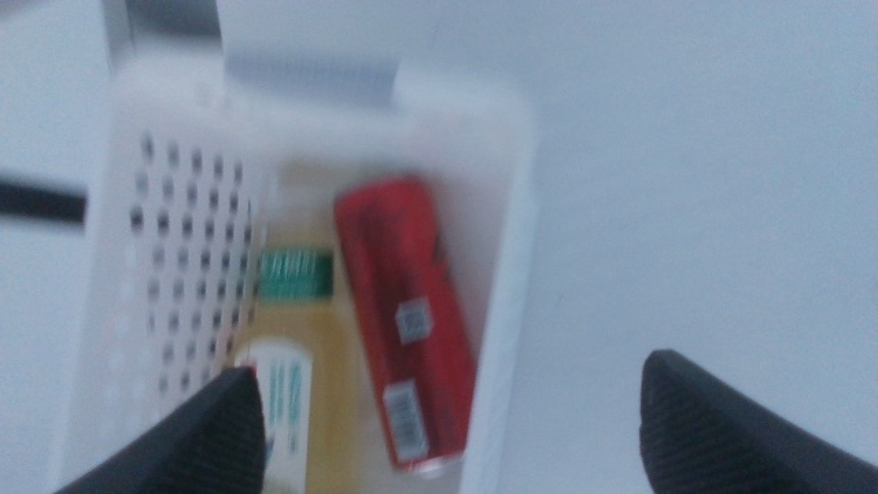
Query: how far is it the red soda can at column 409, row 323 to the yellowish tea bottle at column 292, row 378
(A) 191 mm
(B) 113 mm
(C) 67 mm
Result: C
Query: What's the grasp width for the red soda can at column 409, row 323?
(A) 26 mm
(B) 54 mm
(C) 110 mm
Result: B
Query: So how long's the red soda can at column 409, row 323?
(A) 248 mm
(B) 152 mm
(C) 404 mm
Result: B
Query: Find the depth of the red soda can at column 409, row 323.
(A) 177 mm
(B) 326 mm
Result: B
